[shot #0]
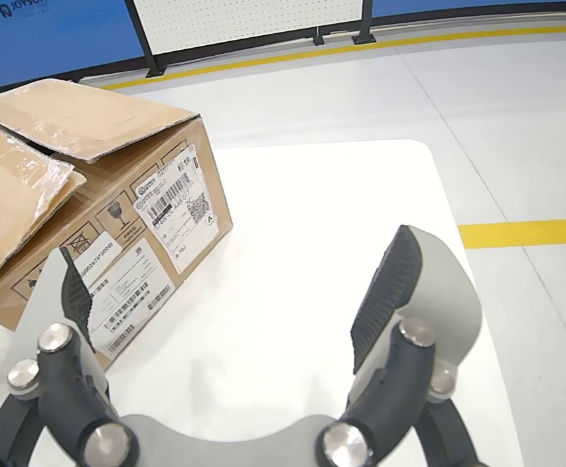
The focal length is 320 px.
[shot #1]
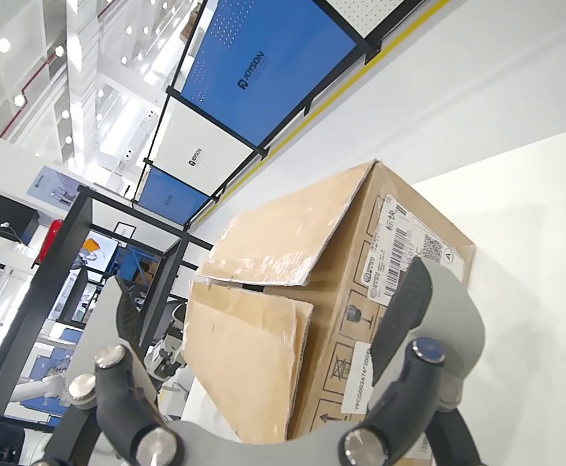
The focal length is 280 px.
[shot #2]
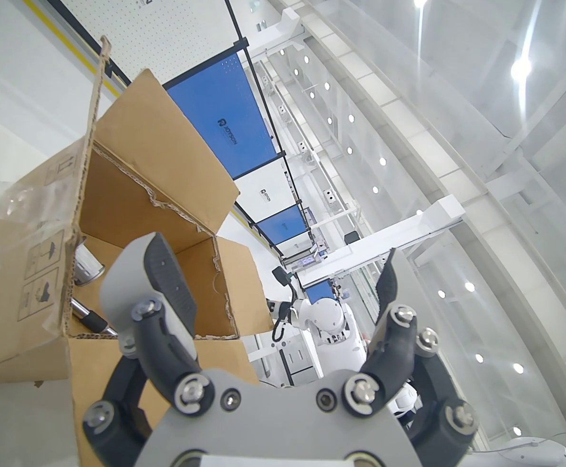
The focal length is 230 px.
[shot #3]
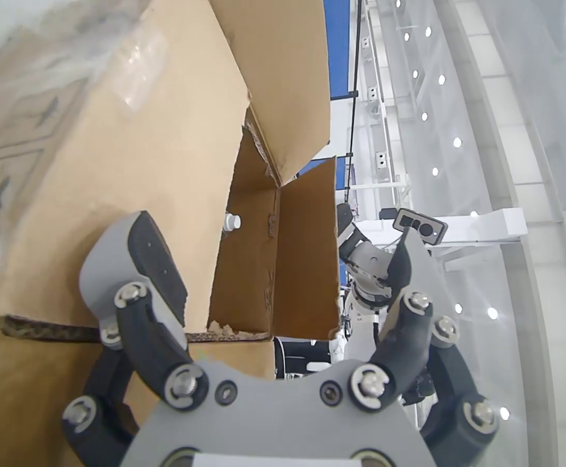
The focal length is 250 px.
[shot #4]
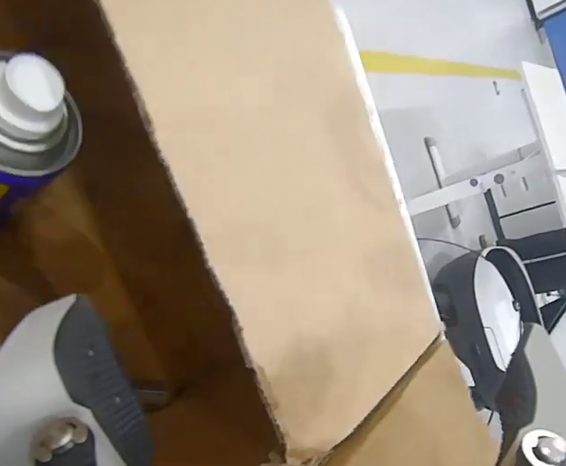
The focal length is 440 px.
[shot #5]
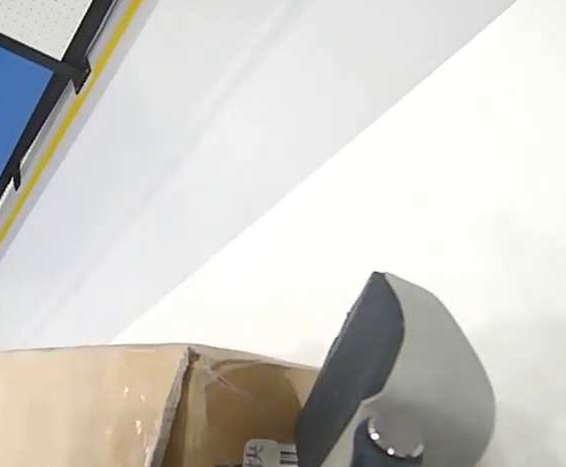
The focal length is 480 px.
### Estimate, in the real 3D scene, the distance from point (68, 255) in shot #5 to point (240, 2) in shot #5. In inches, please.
44.2

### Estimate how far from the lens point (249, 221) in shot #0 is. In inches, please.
16.4

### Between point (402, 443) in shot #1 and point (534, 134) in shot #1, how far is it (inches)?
48.2

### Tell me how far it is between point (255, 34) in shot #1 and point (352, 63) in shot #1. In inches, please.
30.1

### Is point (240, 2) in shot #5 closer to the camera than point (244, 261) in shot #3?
No.

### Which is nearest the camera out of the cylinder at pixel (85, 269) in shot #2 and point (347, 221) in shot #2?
cylinder at pixel (85, 269) in shot #2

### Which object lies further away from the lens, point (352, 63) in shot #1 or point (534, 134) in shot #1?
point (352, 63) in shot #1

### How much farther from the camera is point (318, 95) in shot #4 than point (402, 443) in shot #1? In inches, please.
4.9

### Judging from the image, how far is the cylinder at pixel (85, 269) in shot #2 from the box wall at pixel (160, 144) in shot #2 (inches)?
8.3

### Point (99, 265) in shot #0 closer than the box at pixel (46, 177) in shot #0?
No.

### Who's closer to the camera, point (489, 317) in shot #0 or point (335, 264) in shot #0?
point (335, 264) in shot #0

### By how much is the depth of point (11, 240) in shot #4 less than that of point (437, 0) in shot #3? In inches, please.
239.1

